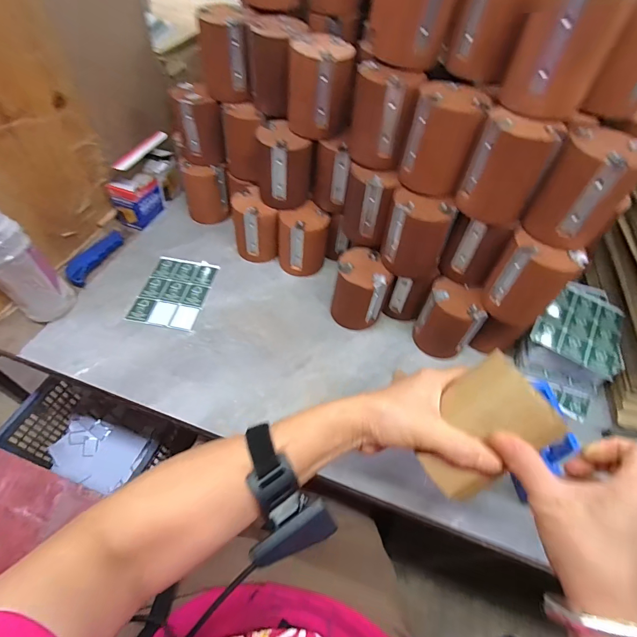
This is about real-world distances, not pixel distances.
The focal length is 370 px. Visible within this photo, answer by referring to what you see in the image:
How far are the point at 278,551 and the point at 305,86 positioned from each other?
518 millimetres

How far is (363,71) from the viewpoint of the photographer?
1.440ft

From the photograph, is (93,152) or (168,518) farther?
(93,152)

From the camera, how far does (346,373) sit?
0.527m

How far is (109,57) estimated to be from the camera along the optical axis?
0.565 meters

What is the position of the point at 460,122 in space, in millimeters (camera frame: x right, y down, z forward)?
(150, -207, 394)

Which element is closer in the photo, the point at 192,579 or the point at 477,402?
the point at 477,402

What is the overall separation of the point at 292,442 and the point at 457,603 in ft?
3.167

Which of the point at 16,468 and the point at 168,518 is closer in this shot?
the point at 168,518

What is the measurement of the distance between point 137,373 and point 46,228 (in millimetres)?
277

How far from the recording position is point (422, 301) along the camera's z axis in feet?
1.763

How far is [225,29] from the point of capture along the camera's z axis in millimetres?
483

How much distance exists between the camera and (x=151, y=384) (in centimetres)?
49.8

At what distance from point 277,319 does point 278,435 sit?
0.286 meters

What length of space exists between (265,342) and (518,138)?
393mm

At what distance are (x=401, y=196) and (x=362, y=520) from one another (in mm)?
458

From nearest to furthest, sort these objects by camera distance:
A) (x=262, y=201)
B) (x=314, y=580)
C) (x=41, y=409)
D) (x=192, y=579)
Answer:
(x=192, y=579)
(x=314, y=580)
(x=262, y=201)
(x=41, y=409)

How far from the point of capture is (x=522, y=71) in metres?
0.370

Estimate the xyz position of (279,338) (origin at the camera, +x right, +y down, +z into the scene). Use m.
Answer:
(-0.058, 0.030, 0.556)

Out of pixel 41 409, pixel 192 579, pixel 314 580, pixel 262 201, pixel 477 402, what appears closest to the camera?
pixel 477 402

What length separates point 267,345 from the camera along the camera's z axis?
1.797 ft

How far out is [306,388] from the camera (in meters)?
0.513

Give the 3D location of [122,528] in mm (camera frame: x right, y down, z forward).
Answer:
(-130, 139, 247)
